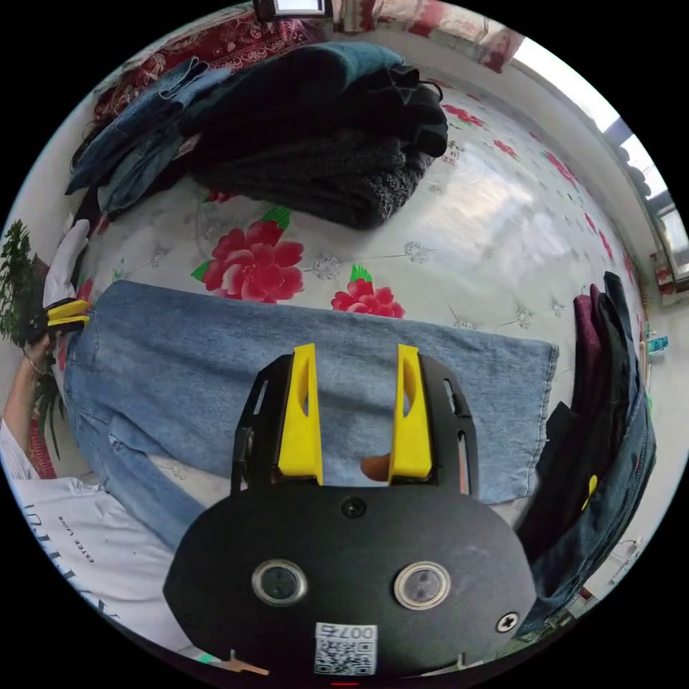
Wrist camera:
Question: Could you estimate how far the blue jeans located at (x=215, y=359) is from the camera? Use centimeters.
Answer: 20.0 centimetres.

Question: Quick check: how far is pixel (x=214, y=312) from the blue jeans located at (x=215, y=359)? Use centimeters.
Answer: 5.6 centimetres.

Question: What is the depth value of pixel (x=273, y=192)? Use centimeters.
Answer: 21.5 centimetres.

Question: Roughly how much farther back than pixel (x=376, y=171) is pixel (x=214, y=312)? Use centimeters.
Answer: 4.5 centimetres.

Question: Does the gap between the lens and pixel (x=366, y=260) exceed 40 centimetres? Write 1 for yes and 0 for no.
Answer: 0

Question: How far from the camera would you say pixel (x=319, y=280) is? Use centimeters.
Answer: 21.6 centimetres.

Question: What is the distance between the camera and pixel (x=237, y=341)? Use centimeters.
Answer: 20.4 centimetres.

